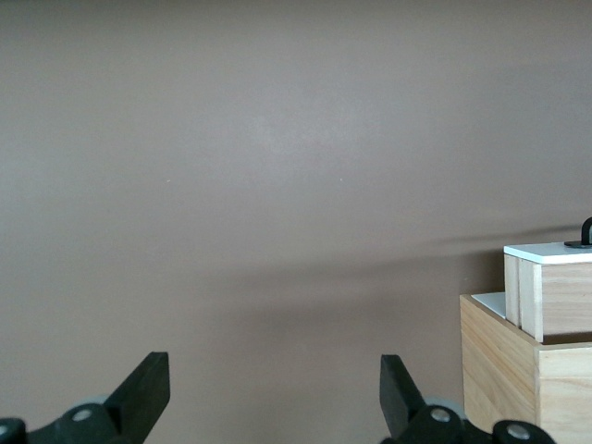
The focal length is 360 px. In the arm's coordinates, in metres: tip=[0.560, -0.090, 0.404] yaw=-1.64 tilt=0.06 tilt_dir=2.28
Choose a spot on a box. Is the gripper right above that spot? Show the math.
Box: pixel (548, 275)
Spot straight below the gripper: (303, 231)
Gap right in the image ≈ 0.279 m
Gap up in the image ≈ -0.030 m
Image right, in the arm's axes = (cos(yaw), sin(yaw)) = (cos(-1.64), sin(-1.64)) = (-0.069, -0.998)
Image up, in the arm's axes = (-sin(yaw), cos(yaw)) = (0.998, -0.069)
Move = gap right × image right + gap up × image up = 0.279 × (-0.069, -0.998) + (-0.030) × (0.998, -0.069) = (-0.049, -0.276) m
Target = tip + move = (0.560, -0.090) + (-0.049, -0.276) = (0.511, -0.366) m
Distance to move = √((-0.049)² + (-0.276)²) = 0.280 m
Lined up (within 0.02 m)? 0.280 ≥ 0.02, so no
